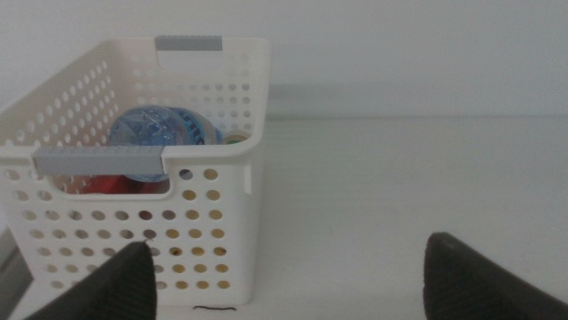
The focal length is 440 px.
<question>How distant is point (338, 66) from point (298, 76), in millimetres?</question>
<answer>Somewhere around 56 millimetres.</answer>
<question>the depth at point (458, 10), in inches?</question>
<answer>22.3 inches, roughly.</answer>
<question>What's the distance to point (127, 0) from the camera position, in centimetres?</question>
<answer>Depth: 55.0 centimetres.</answer>
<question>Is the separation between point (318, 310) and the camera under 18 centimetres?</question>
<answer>nope</answer>
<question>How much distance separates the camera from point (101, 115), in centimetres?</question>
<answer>Depth: 45.1 centimetres.</answer>
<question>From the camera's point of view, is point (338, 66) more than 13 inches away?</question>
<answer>yep</answer>
